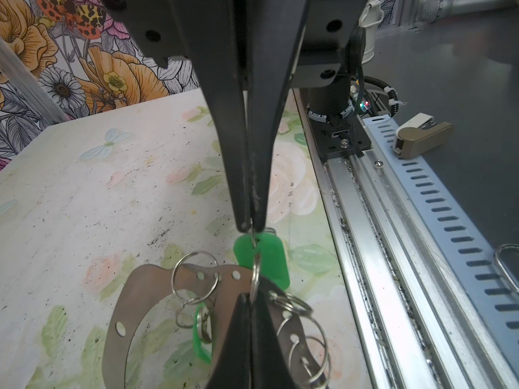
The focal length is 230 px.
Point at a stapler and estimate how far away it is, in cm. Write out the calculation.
Position in the image: (421, 134)
Edge pixels: (413, 117), (429, 149)
Size in pixels = √((429 − 413)² + (149 − 117)²) = 36 px
Real size ≈ 4.5 cm
Distance = focal length × real size / size in pixels = 230 × 4.5 / 36 = 28.8 cm
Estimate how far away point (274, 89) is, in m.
0.077
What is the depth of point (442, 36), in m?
0.484
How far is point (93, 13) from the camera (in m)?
0.578
